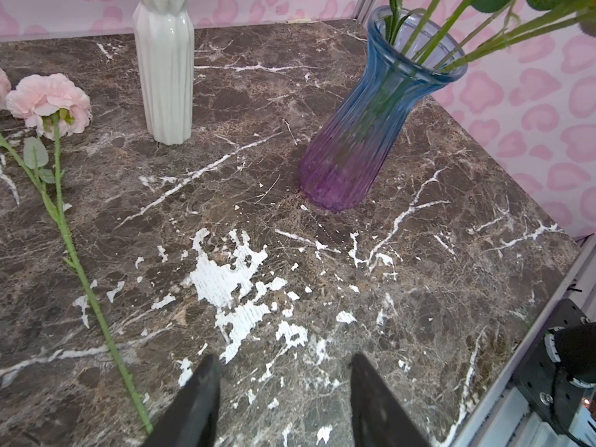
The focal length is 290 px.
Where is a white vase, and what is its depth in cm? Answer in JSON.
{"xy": [163, 29], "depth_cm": 28.1}
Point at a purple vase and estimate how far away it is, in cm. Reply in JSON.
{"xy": [347, 151], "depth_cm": 33.8}
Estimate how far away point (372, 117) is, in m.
0.30
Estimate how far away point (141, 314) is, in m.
0.29
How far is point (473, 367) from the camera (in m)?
0.36
